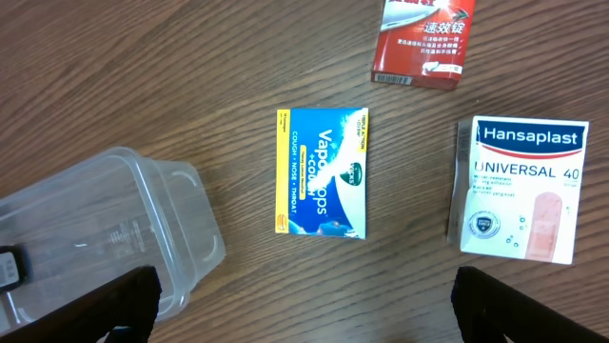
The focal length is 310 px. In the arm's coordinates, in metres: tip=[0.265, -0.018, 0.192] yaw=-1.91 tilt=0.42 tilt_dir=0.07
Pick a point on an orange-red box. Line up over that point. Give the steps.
Orange-red box: at (423, 37)
Spot straight below the gripper: (338, 202)
Offset right in the image ≈ 0.068 m
Offset up in the image ≈ 0.135 m
Image right, in the arm's axes = (cos(yaw), sin(yaw)) = (cos(-1.91), sin(-1.91)) = (-0.333, -0.943)
Image up, in the arm's axes = (-sin(yaw), cos(yaw)) = (0.943, -0.333)
Move = offset right × image right + offset up × image up = 0.068 × (-0.333, -0.943) + 0.135 × (0.943, -0.333) = (0.105, -0.109) m
Goal = tip + move = (0.265, -0.018) + (0.105, -0.109) = (0.370, -0.127) m
Length of the move = √(0.105² + (-0.109)²) = 0.151 m
Already lined up (within 0.02 m)? 0.151 ≥ 0.02, so no
